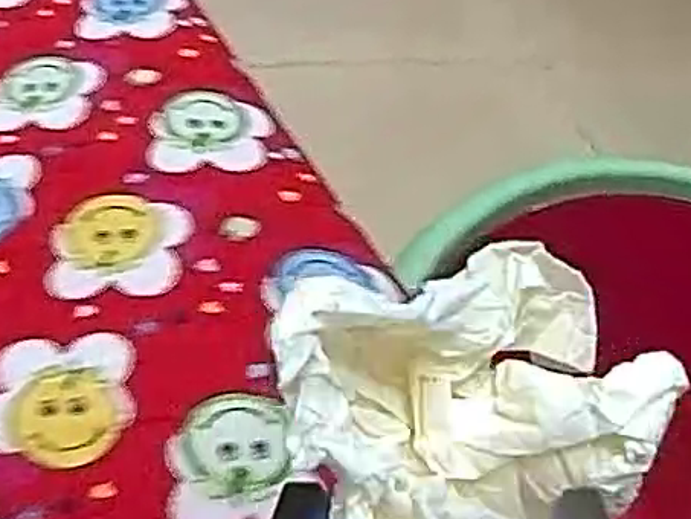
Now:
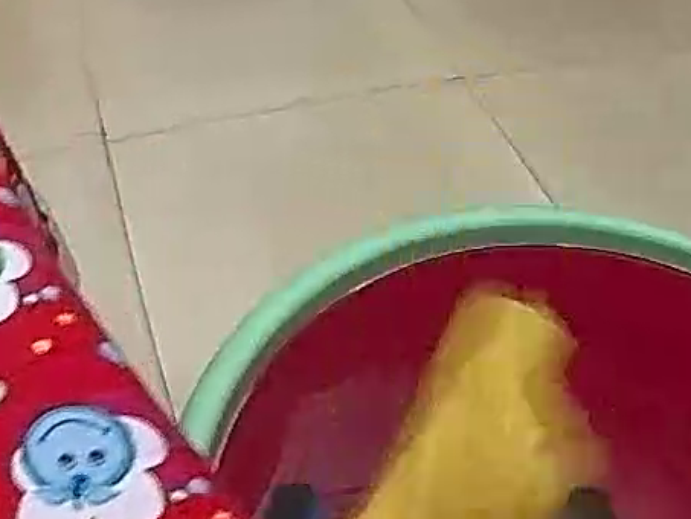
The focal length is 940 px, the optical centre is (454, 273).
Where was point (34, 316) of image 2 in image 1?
[280, 170]
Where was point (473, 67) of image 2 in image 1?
[558, 58]
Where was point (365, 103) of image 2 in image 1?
[451, 73]
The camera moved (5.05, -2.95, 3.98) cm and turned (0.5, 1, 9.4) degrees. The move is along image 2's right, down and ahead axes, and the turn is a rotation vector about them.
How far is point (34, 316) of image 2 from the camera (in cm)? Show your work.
Same point in image 1: (280, 170)
Lens distortion: too large to triangulate
Depth ≈ 22.9 cm
